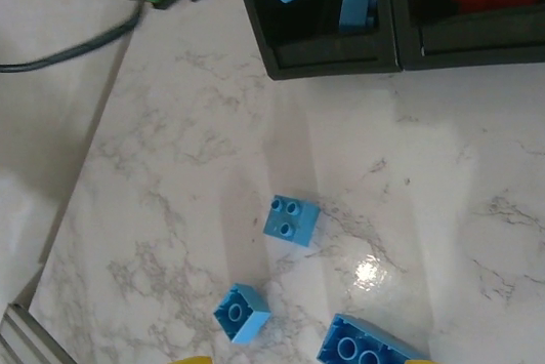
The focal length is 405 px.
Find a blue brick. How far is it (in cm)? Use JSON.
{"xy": [355, 0], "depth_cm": 28.9}
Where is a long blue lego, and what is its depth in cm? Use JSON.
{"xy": [373, 362], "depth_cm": 23.6}
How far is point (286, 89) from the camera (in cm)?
36.1
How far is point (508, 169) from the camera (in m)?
0.23
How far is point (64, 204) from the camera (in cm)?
62.2
